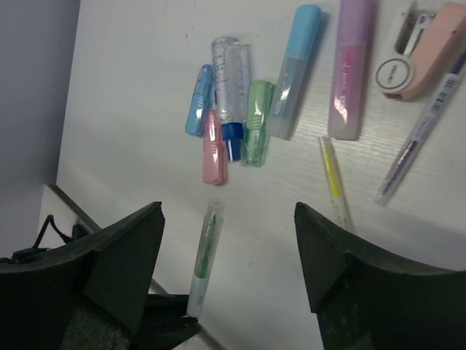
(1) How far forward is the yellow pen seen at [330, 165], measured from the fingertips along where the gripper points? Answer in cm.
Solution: Approximately 8 cm
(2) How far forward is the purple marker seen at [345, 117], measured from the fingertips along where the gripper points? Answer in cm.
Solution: Approximately 10 cm
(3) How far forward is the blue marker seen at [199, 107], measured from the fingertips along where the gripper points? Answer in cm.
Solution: Approximately 19 cm
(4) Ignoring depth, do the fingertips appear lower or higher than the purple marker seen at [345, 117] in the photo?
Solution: Lower
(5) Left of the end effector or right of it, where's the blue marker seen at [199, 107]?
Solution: Left
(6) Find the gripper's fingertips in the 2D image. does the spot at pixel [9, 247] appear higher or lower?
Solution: Lower
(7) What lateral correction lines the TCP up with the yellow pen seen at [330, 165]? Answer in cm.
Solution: Right 8 cm
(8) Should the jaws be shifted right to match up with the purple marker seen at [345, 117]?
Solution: Yes
